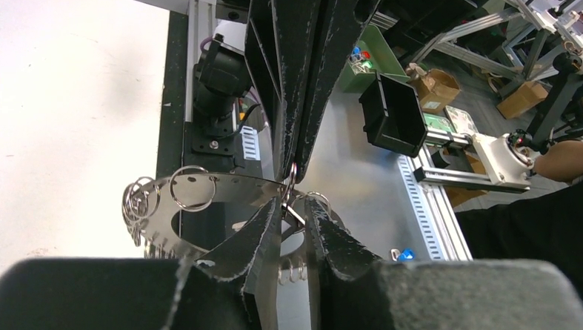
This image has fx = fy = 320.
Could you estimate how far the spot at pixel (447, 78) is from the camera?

~2.51 meters

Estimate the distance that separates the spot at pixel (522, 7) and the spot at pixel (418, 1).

~1.24 meters

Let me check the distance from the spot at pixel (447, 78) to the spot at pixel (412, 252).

~2.31 meters

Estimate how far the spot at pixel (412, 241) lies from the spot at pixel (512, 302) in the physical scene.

~0.64 meters

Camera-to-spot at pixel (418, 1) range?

~1.66 meters

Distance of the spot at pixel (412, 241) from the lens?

~0.62 meters

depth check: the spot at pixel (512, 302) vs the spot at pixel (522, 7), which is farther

the spot at pixel (522, 7)

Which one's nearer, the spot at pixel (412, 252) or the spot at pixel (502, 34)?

the spot at pixel (412, 252)

